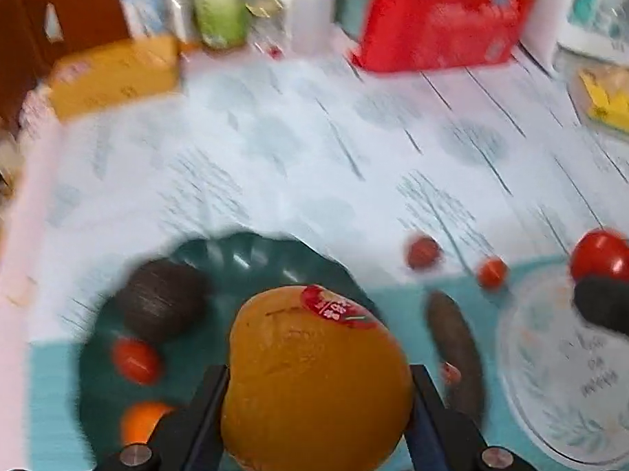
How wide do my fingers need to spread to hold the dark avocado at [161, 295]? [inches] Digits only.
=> 2.4
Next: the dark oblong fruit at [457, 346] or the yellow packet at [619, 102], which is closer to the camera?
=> dark oblong fruit
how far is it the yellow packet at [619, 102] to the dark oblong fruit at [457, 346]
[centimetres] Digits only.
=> 48.8
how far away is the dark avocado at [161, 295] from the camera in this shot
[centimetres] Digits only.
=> 28.0
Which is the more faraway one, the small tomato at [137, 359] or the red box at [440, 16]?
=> red box
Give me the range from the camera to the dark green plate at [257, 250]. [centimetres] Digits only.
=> 34.4
